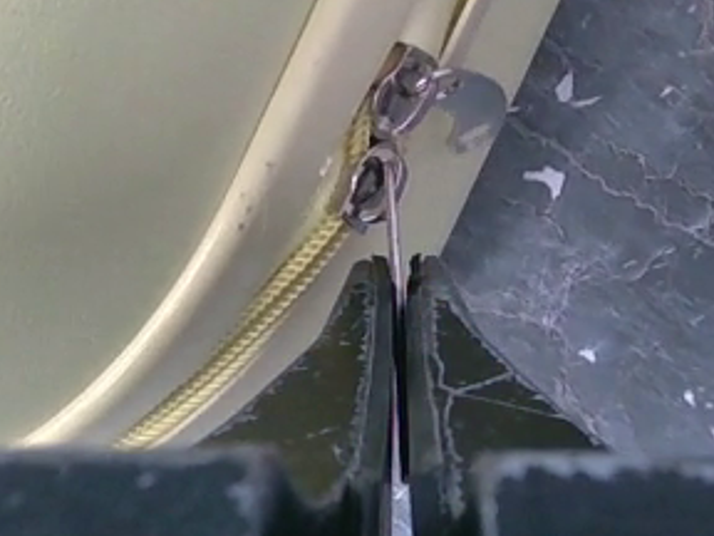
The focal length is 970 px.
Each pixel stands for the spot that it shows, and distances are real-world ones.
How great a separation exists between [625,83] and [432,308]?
0.506 ft

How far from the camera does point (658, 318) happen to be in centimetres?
24.1

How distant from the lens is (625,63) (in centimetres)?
24.8

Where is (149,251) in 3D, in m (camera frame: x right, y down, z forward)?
(-0.027, -0.002, 0.127)

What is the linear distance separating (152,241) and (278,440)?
2.03 inches

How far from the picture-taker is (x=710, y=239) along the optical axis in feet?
0.779

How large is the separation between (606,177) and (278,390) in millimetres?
173

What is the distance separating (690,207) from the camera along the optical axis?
240 millimetres

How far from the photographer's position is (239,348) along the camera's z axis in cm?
14.6

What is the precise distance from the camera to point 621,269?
24.5cm

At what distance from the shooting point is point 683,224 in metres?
0.240

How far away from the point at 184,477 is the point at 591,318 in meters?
0.220

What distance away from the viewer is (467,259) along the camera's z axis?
0.261 meters

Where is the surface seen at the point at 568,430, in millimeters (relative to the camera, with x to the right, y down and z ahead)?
(19, 14, 85)

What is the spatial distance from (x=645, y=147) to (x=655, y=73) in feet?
0.066

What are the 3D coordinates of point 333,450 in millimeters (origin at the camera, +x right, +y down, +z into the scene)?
(-2, 14, 80)

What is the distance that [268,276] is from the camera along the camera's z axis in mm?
142
